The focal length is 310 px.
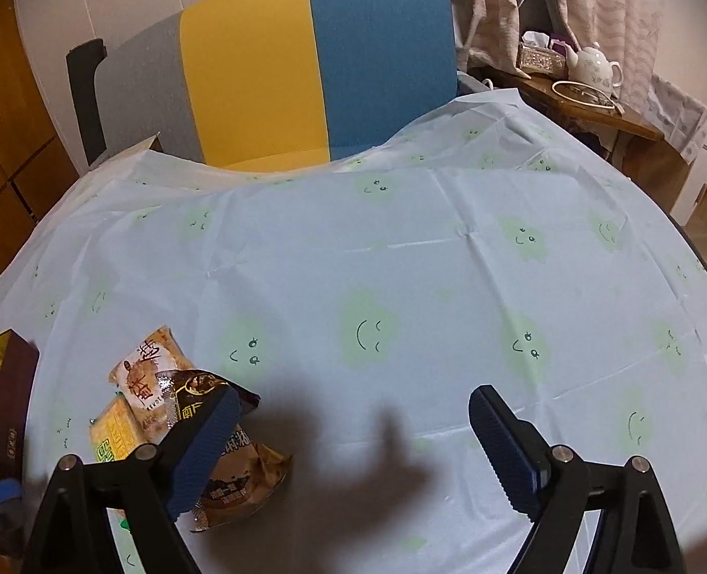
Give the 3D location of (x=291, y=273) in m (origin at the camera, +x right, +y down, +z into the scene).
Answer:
(-0.057, -0.013, 0.278)

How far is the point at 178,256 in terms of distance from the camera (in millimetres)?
307

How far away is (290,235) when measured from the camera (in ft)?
1.018

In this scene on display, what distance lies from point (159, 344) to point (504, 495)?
0.910 ft

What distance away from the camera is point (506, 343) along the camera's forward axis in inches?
8.51

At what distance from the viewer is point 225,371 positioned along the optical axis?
222 mm

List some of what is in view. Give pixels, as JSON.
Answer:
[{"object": "white teapot", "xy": [595, 66]}]

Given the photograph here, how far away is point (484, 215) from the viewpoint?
308 mm

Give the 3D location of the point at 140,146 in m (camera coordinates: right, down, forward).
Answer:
(-0.612, -0.412, 0.674)

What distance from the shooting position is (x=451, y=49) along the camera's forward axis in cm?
63.7

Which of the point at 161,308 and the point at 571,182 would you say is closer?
the point at 161,308

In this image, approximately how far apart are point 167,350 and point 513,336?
0.274 meters

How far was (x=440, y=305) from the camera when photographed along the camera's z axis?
0.244 metres

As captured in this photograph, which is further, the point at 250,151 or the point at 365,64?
the point at 250,151

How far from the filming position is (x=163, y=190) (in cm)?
50.2

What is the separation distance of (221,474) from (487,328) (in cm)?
21.5

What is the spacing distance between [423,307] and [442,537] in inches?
6.77

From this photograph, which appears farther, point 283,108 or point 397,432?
point 283,108
